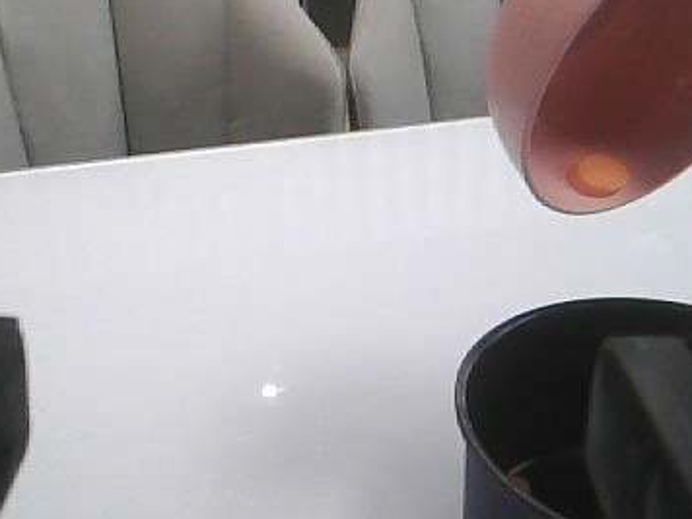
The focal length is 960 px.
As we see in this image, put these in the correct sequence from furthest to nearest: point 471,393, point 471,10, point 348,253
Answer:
point 471,10 → point 348,253 → point 471,393

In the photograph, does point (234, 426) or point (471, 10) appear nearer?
point (234, 426)

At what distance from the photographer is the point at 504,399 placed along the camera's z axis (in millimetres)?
470

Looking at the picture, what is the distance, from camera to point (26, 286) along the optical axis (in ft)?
2.23

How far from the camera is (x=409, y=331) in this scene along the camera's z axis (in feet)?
2.03

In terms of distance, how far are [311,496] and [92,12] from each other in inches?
31.66

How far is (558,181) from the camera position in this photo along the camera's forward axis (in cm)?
37.6

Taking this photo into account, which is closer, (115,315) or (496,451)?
(496,451)

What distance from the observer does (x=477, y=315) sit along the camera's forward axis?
635 millimetres

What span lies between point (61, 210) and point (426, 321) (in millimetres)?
338

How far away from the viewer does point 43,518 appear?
1.573 feet

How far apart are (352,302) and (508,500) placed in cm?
29.8

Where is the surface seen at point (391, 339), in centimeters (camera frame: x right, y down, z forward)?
(2.9, 5.0, 61.3)

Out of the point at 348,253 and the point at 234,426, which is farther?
the point at 348,253

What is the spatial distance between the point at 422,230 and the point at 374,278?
0.277 feet

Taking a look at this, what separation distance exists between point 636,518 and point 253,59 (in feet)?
3.45

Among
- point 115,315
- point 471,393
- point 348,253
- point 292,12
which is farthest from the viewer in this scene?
point 292,12

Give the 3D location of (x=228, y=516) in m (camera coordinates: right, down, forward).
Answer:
(-0.057, 0.123, 0.477)

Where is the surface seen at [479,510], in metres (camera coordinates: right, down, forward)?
(0.053, 0.099, 0.398)

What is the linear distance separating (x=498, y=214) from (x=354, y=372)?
24.2 cm

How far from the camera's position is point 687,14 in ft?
1.25

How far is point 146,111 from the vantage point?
45.54 inches

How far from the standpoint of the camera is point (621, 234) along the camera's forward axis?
0.74m
